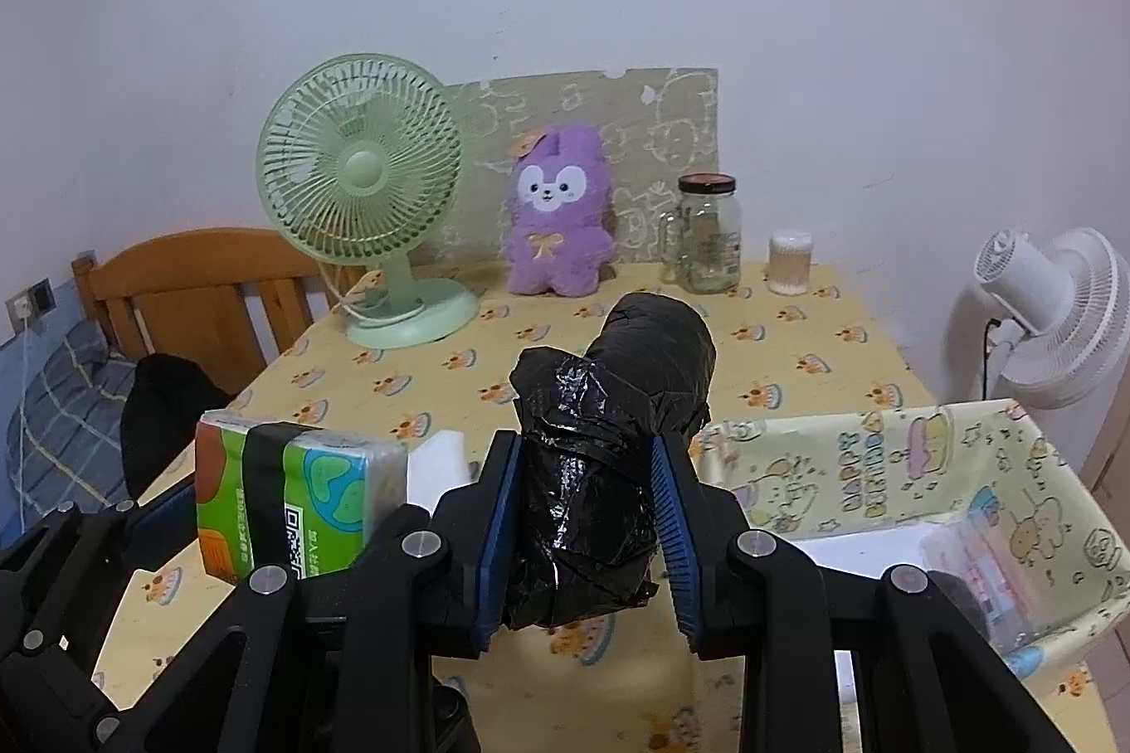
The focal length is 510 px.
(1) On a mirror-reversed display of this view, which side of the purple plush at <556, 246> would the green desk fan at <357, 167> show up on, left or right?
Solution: right
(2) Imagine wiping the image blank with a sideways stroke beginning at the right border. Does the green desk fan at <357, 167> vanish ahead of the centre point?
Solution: no
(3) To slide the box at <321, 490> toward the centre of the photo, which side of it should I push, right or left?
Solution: left
